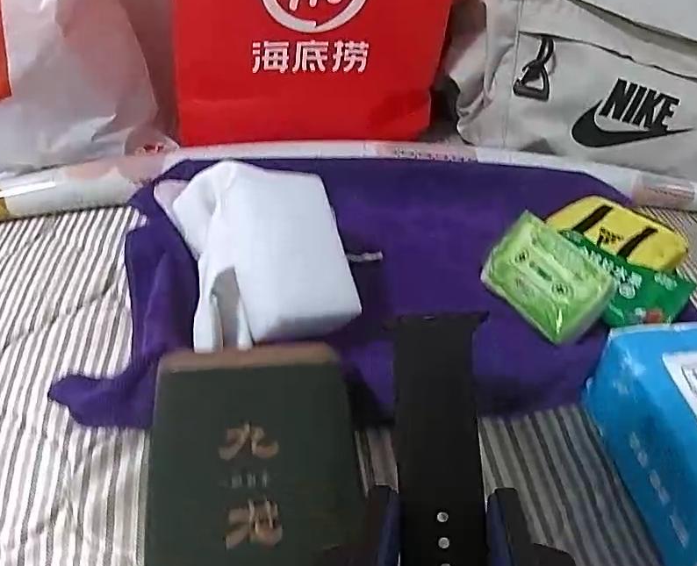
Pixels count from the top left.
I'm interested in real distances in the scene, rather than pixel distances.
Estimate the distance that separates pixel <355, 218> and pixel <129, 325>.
7.0 inches

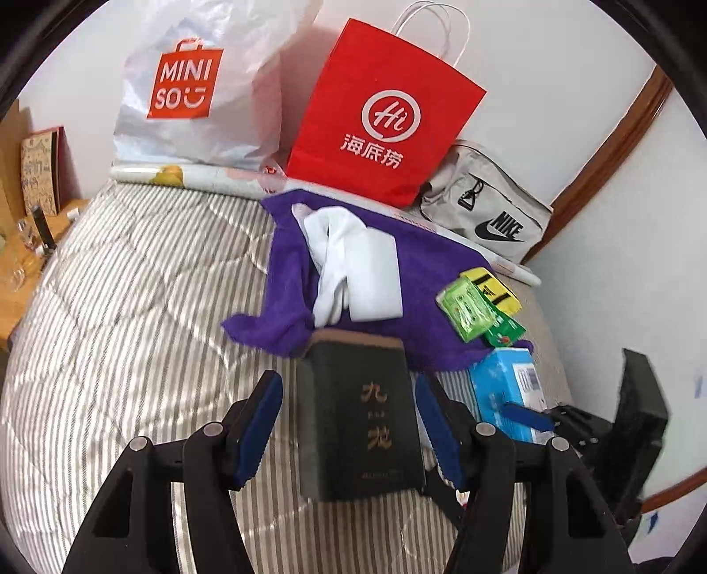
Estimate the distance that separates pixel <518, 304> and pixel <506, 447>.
14.1 inches

